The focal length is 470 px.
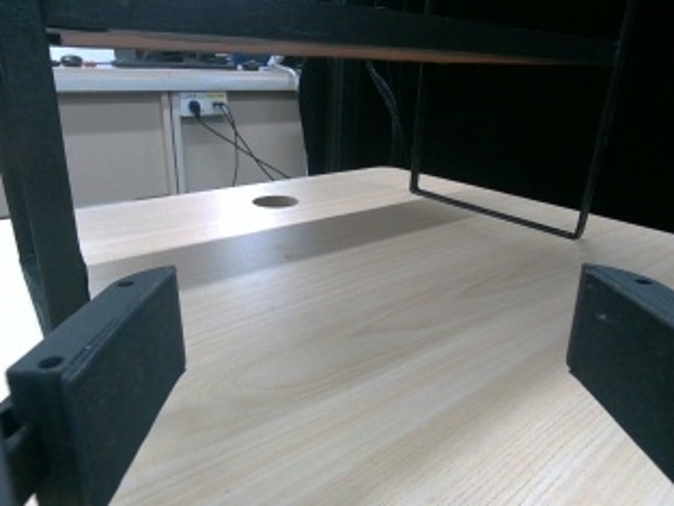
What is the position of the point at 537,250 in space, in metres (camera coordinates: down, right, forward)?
(-0.002, 0.173, 0.404)

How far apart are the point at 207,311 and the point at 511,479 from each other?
189mm

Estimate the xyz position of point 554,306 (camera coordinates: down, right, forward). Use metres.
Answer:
(0.035, 0.143, 0.306)

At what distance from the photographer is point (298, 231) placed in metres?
0.426

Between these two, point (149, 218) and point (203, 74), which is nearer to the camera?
point (149, 218)

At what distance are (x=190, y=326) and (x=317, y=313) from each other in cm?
7.5

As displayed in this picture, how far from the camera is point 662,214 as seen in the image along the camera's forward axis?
2.816ft

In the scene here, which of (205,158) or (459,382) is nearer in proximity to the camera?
(459,382)

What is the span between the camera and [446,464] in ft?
0.589

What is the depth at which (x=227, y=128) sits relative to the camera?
63.34 inches

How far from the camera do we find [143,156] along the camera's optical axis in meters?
1.438

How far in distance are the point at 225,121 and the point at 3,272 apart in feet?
4.439

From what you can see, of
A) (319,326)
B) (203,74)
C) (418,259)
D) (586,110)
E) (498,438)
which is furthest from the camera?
(203,74)

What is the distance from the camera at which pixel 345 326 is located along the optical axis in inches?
10.78

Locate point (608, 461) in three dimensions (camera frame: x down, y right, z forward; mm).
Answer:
(82, 107, 182)

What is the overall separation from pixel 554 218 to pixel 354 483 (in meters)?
0.423

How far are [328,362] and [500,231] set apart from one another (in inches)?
10.99

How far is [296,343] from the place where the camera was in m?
0.255

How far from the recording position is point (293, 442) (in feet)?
0.614

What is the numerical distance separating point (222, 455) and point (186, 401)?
0.038 metres

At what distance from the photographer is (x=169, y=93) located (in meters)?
1.430

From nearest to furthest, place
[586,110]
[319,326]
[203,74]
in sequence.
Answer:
1. [319,326]
2. [586,110]
3. [203,74]

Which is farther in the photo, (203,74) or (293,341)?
(203,74)
